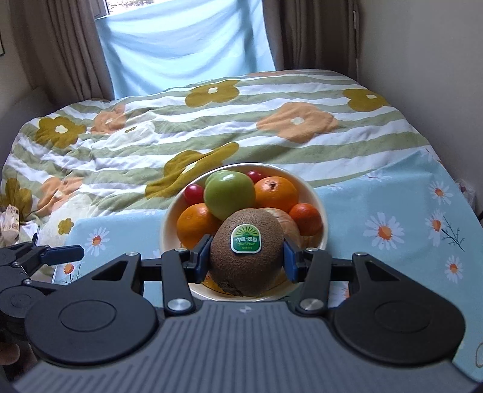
Prompt: In the real world, how wide is the green sticker located at (245, 236) in cm?
Response: About 1.6 cm

Prompt: I'm trying to figure out if the green sticker located at (245, 236) or the red fruit located at (193, 191) is closer to the camera. Which?
Response: The green sticker

Prompt: Distance between the white bowl located at (170, 240) and the green sticker located at (245, 236) please
(in cm)
Response: About 17.4 cm

